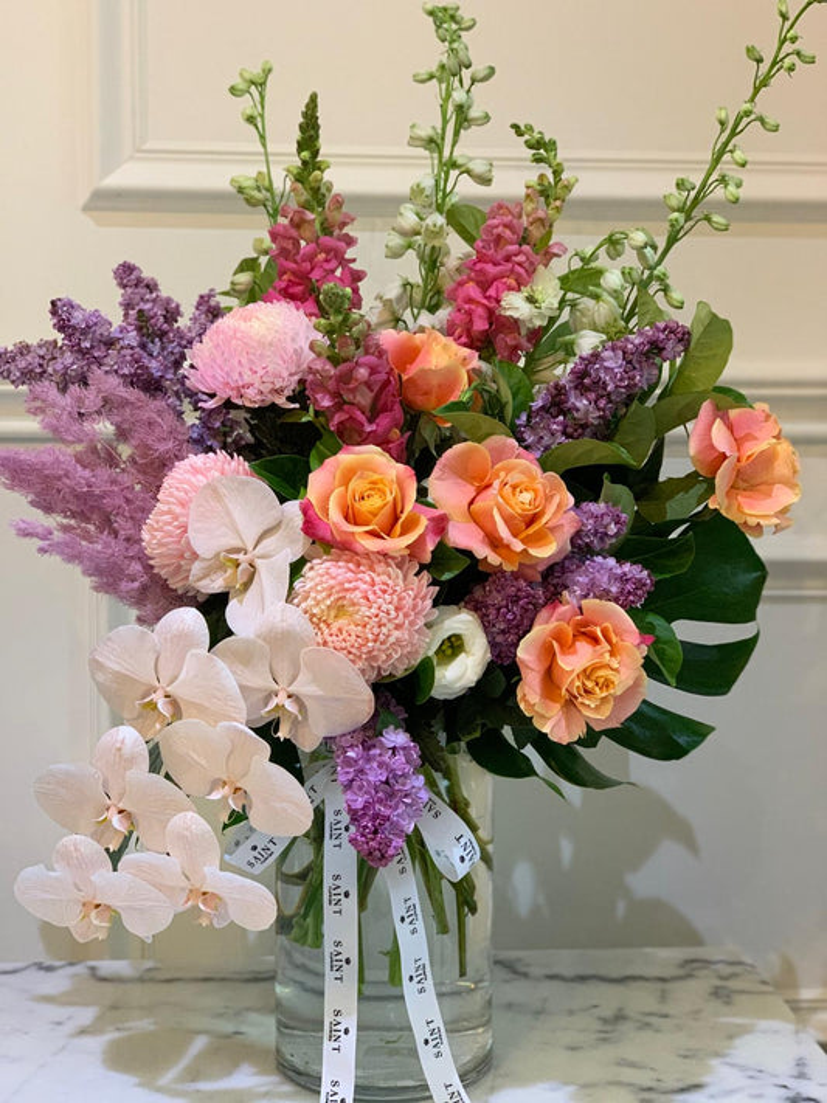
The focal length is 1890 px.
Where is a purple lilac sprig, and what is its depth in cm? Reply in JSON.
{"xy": [599, 387], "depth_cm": 126.6}
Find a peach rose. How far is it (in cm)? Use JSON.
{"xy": [581, 669], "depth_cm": 121.1}
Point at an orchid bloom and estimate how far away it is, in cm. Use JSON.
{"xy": [297, 680], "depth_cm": 122.7}
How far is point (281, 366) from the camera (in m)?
1.279
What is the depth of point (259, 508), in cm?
124.4
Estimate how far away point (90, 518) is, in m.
1.295
